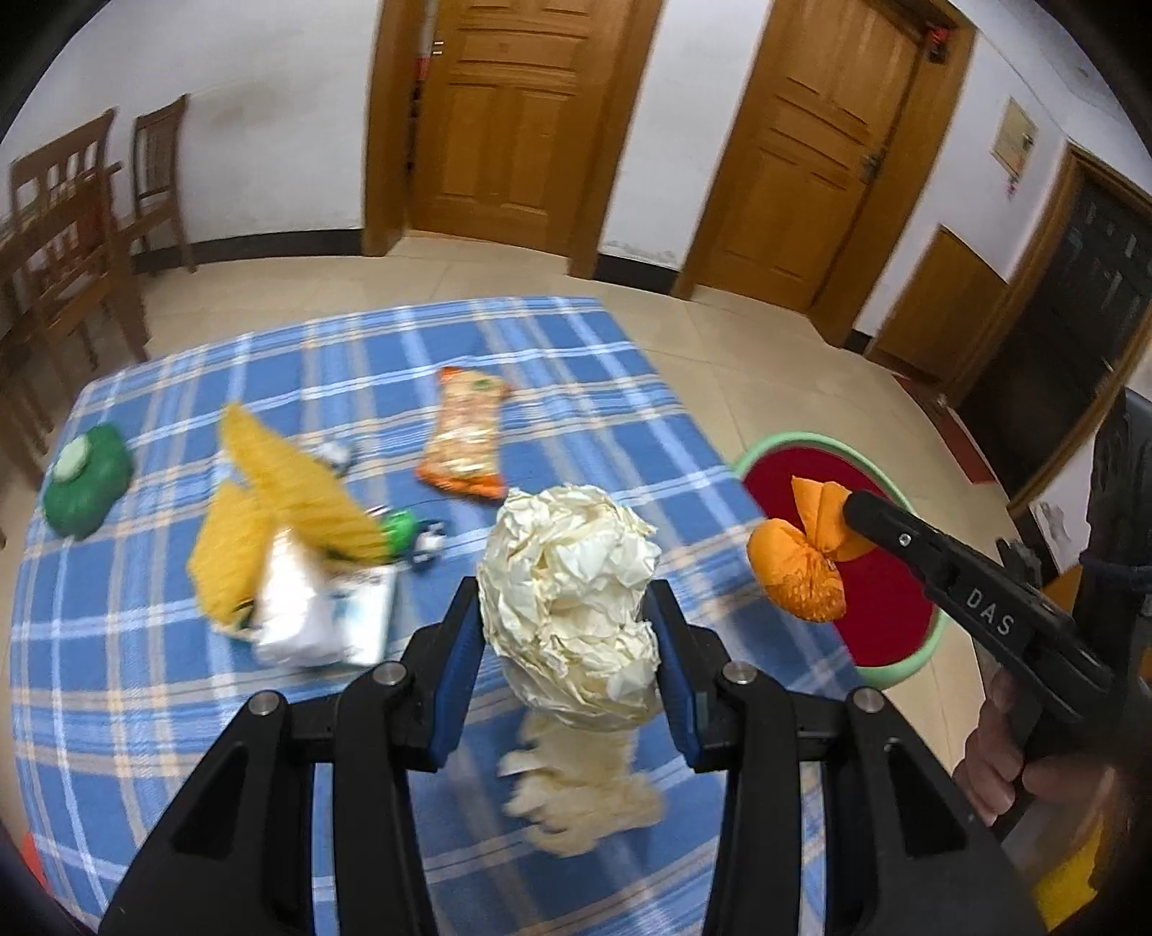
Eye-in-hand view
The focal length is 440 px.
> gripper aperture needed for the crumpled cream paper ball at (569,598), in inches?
1.4 in.
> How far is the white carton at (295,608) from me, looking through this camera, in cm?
14.5 cm.
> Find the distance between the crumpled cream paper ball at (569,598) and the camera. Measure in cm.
9.2 cm.
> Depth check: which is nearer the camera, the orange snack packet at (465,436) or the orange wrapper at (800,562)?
The orange wrapper.
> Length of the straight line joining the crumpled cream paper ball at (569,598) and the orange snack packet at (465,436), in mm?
181 mm.
